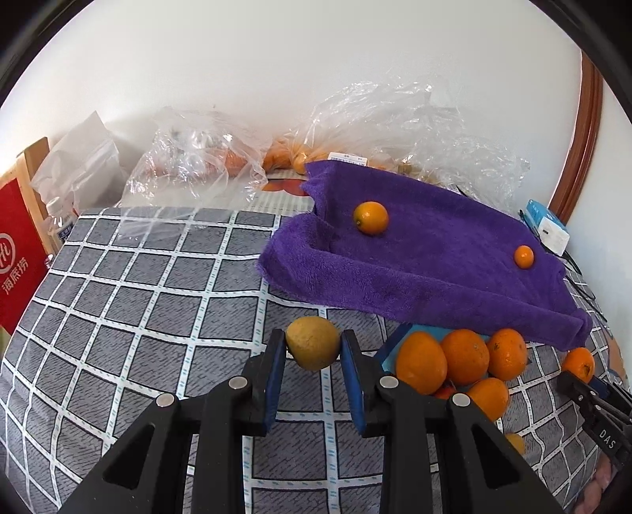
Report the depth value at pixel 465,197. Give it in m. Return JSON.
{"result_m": 0.284}
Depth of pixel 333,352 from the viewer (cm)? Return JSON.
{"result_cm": 10.9}
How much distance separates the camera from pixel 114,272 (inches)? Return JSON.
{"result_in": 6.3}
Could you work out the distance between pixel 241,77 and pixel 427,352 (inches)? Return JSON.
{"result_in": 18.5}
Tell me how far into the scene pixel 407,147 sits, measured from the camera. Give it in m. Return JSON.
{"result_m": 0.344}
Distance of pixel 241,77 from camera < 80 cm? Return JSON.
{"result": true}
